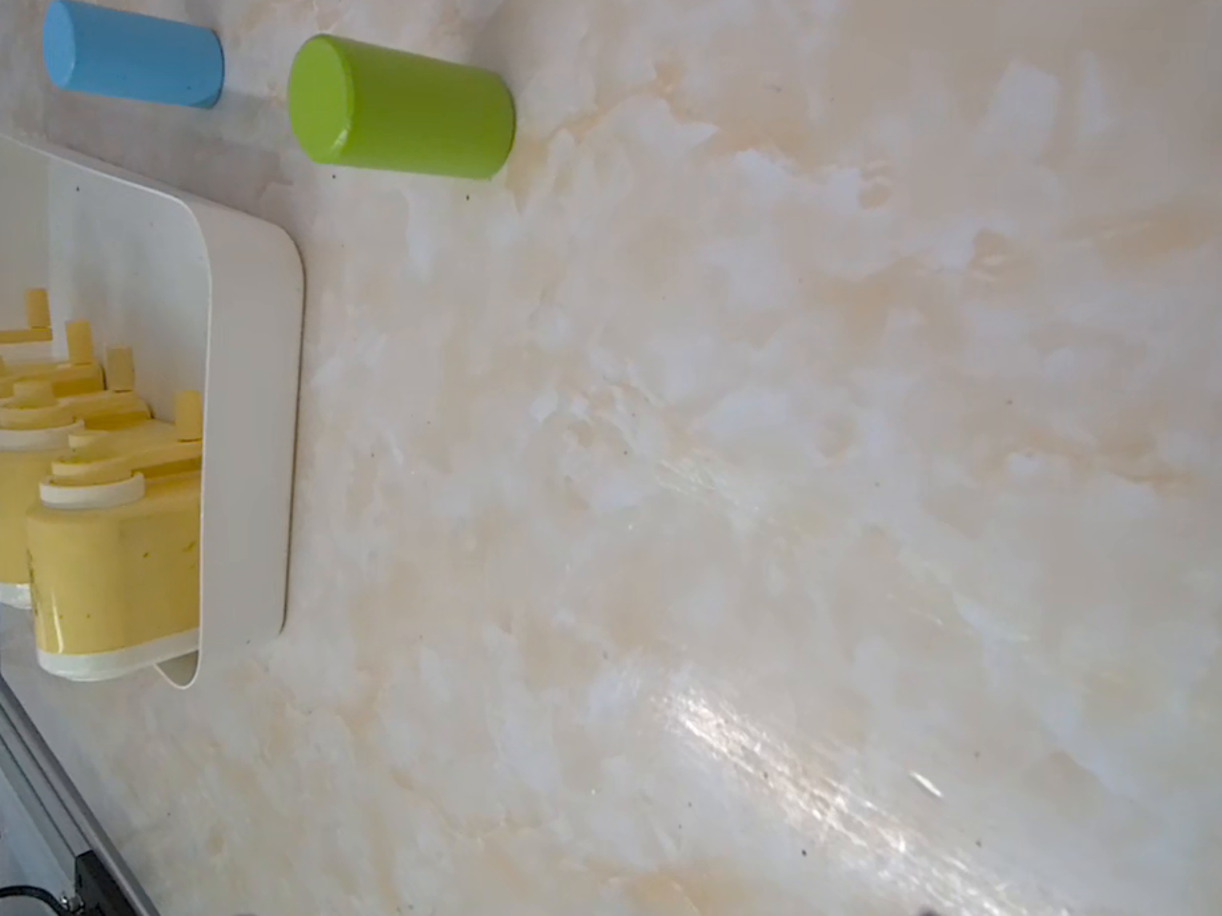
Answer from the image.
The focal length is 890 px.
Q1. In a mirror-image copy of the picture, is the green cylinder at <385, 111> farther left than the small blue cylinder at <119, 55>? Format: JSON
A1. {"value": "yes"}

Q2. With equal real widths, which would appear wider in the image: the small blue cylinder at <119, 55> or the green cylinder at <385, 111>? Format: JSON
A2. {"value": "the green cylinder"}

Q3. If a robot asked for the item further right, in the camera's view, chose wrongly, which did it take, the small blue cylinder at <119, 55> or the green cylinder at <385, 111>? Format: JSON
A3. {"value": "the small blue cylinder"}

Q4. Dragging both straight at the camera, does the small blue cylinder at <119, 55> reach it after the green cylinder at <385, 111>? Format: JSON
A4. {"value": "yes"}

